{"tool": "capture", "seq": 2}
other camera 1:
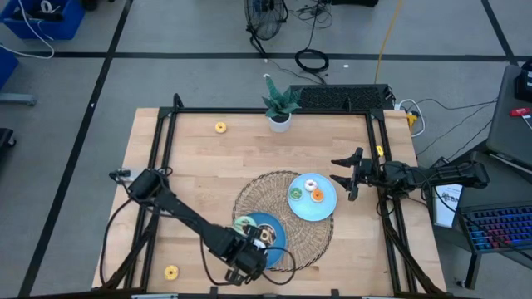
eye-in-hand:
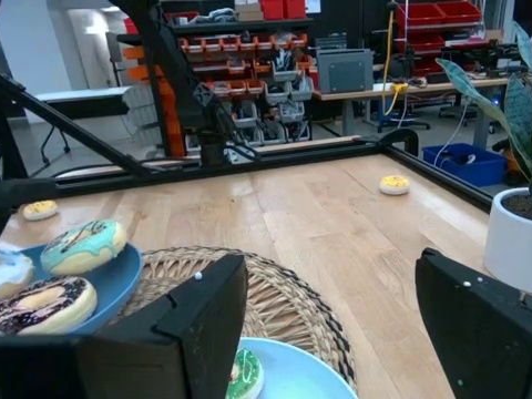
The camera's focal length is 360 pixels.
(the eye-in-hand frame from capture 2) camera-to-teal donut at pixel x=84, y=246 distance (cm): 37.0
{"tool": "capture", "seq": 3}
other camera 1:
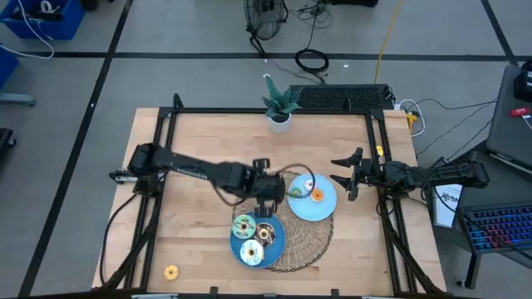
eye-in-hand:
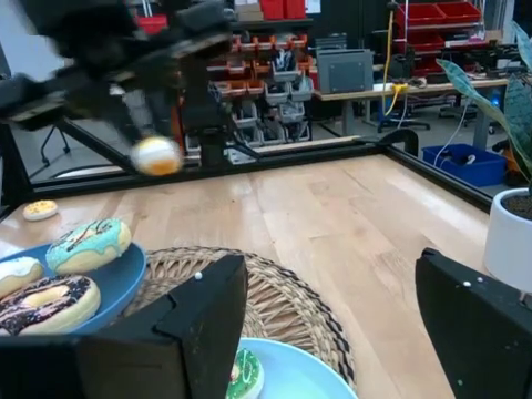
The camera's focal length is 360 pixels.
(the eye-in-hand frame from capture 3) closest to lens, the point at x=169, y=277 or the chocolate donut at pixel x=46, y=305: chocolate donut at pixel x=46, y=305
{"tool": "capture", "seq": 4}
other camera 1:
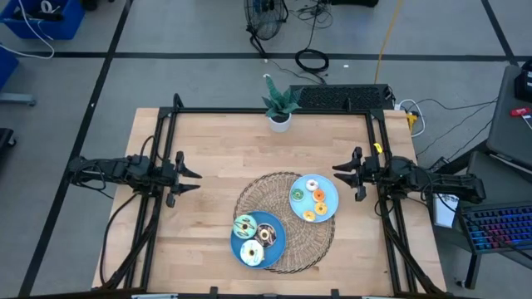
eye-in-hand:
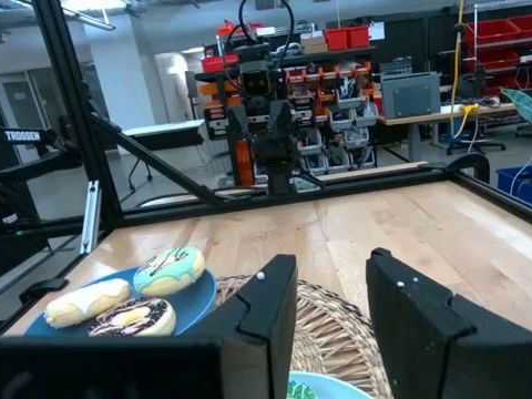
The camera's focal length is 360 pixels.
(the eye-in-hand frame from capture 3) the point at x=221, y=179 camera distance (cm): 72.2
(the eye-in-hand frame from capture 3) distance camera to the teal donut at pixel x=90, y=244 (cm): 37.3
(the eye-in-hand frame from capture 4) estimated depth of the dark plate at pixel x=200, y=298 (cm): 40.5
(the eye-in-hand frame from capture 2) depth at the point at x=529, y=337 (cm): 5.6
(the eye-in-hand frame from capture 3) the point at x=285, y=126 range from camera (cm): 240.8
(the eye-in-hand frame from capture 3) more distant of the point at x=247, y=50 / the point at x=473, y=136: point at x=473, y=136
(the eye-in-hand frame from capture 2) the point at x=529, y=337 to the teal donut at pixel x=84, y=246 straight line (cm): 38.6
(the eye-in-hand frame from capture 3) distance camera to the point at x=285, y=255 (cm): 43.4
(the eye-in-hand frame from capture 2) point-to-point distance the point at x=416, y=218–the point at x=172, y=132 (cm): 231.5
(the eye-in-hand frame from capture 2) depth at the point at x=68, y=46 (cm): 422.0
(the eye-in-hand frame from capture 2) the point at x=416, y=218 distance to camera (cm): 48.6
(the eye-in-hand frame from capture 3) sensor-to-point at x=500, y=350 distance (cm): 6.3
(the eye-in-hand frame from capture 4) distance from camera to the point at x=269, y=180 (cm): 75.6
